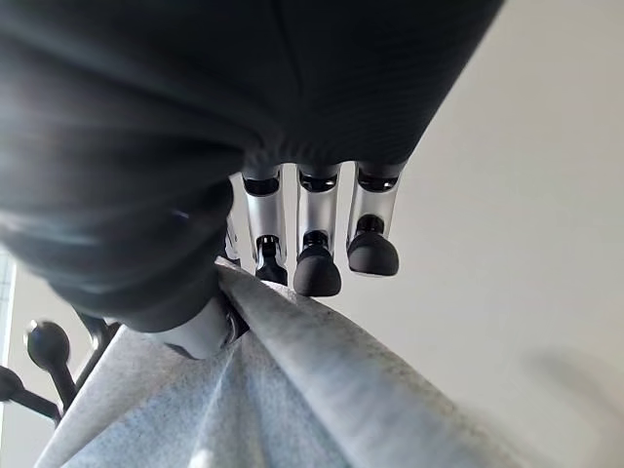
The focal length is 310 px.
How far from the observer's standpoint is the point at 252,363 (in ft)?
0.302

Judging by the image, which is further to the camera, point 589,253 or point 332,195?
point 589,253

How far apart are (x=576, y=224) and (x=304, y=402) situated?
1.696 ft

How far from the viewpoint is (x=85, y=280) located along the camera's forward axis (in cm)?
6.5

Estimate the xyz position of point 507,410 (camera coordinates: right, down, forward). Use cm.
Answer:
(32.4, 25.0, 47.5)

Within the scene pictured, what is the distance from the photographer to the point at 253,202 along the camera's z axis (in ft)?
0.452

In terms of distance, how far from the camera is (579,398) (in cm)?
44.2

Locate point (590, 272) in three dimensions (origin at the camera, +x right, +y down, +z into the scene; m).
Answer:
(0.404, 0.033, 0.423)

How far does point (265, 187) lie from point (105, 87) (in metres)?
0.087

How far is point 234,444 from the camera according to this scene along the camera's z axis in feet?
0.262

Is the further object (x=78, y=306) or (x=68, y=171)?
(x=78, y=306)

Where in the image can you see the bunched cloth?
[293, 391]

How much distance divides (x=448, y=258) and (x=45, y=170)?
1.678 ft

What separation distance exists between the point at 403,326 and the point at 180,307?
49.7 cm

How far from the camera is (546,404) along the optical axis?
17.96 inches

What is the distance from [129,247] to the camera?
0.061 metres

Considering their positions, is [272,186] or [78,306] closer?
[78,306]

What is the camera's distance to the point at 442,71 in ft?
0.198
